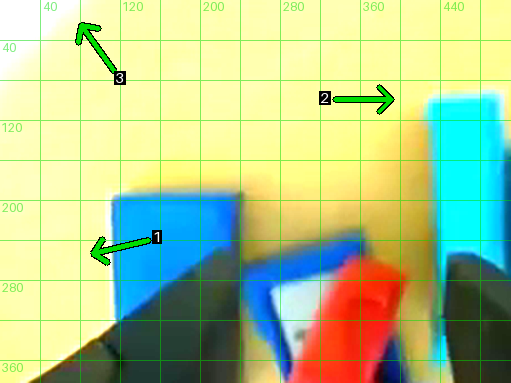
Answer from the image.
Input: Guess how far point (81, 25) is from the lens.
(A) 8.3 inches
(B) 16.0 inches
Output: (A) 8.3 inches
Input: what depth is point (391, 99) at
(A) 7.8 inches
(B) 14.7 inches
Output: (A) 7.8 inches
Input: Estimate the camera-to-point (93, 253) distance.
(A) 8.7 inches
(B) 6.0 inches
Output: (A) 8.7 inches
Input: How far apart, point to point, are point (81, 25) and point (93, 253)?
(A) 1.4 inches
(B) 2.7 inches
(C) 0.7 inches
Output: (B) 2.7 inches
